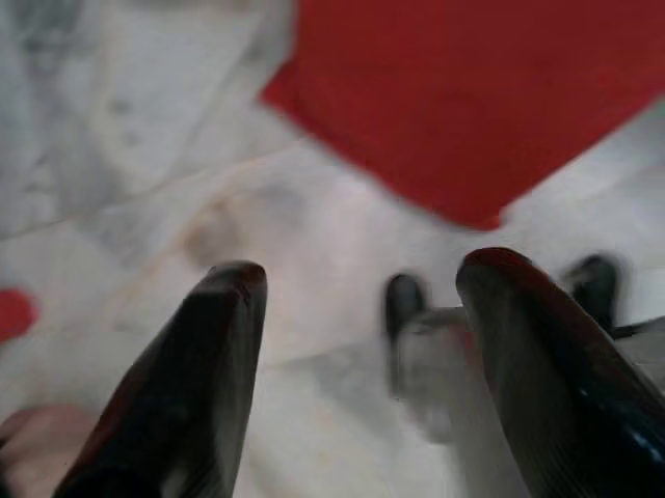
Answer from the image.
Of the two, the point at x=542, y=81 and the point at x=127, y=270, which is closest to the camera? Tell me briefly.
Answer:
The nearer one is the point at x=542, y=81.
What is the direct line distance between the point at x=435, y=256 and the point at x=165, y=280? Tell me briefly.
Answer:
I'd say 16.8 inches.
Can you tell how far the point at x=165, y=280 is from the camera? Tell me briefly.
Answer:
I'd estimate 26.5 inches.
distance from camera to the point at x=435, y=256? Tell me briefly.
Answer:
24.6 inches from the camera.
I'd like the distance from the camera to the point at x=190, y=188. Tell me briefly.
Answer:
Depth: 25.7 inches.
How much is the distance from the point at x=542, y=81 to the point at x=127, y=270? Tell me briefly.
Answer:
25.3 inches
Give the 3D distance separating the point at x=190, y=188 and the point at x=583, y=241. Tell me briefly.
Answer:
Roughly 23.4 inches in a straight line.
